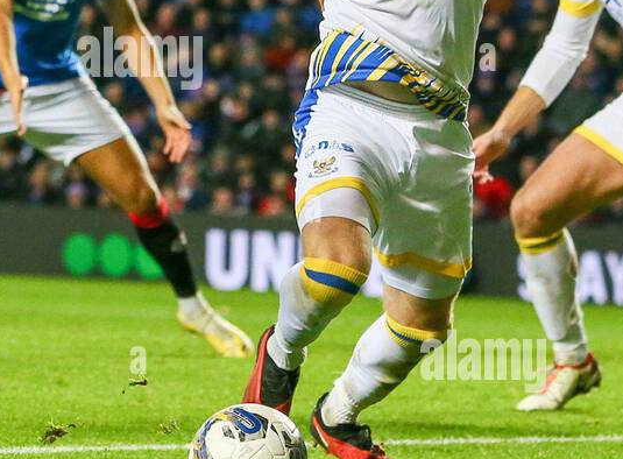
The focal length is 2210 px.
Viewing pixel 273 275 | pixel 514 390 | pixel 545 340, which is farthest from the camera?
pixel 273 275

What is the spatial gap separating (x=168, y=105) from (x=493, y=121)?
25.4 feet

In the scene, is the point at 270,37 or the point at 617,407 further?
the point at 270,37

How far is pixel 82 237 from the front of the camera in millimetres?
18296

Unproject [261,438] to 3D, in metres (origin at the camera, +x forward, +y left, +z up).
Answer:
(6.32, 0.14, -0.59)

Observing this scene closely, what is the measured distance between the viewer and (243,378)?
10.4 metres

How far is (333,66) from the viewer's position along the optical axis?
276 inches

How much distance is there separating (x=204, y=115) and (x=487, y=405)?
33.3 feet

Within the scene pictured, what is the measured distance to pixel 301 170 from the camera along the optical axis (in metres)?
6.96

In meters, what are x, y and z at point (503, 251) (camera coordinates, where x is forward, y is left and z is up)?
(17.29, -1.48, -0.16)

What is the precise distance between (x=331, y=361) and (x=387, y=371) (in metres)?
4.37

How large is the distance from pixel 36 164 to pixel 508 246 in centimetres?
441

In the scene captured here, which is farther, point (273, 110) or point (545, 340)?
point (273, 110)

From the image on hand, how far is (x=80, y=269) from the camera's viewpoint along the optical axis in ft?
59.9

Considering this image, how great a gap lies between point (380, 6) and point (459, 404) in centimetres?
307

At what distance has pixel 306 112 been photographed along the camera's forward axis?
708 centimetres

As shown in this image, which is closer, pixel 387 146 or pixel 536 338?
pixel 387 146

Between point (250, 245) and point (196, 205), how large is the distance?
130 centimetres

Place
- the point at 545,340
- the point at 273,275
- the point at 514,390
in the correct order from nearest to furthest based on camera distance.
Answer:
the point at 514,390 < the point at 545,340 < the point at 273,275

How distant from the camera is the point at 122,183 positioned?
1106 cm

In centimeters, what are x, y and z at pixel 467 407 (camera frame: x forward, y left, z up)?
(956, -66, -76)

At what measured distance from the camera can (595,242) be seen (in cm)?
1711

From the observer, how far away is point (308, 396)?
9.75 meters
